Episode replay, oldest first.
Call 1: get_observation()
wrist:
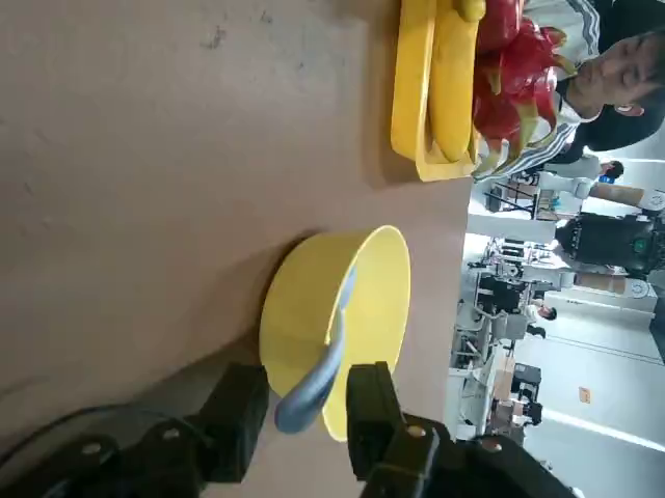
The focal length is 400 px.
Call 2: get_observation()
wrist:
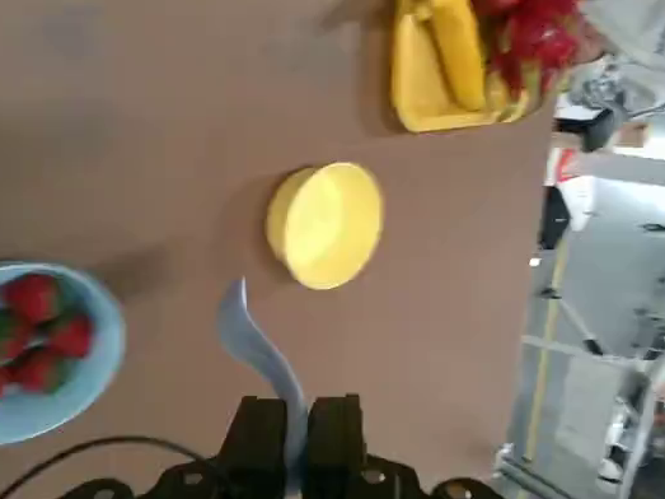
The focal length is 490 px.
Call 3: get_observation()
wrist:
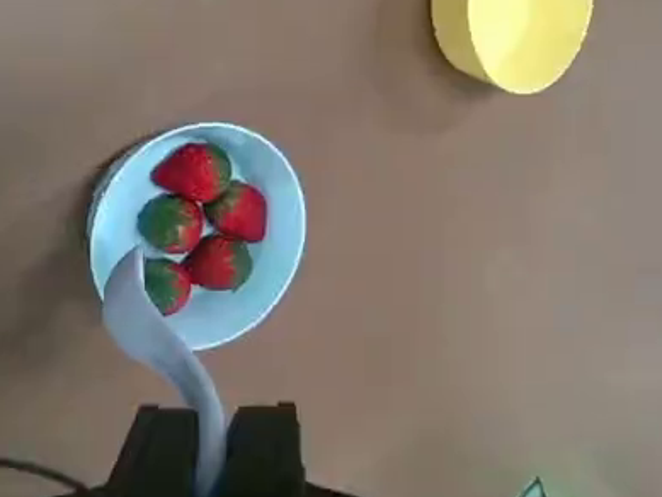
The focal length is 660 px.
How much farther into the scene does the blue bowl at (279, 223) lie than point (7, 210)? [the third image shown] Looks like 5.5 centimeters.
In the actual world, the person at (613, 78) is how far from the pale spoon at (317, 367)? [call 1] Just about 130.5 centimeters.
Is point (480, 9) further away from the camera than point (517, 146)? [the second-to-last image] nope
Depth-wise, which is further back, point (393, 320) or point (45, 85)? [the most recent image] point (393, 320)
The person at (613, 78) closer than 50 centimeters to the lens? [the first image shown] nope
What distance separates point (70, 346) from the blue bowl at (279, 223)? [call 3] Close to 13.3 centimeters.
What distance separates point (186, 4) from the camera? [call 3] Roughly 33.8 centimeters.
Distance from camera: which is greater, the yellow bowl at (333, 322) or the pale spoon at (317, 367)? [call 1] The yellow bowl is further.
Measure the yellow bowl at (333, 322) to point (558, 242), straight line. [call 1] The distance is about 215.4 centimeters.
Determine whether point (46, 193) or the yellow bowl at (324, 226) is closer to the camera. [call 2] The closer one is point (46, 193).
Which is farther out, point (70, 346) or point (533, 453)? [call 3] My answer is point (533, 453).
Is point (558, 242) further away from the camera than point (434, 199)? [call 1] yep
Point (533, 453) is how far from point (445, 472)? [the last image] The distance is about 12.0 centimeters.
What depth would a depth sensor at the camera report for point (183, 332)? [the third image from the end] It's 16.1 centimeters away.
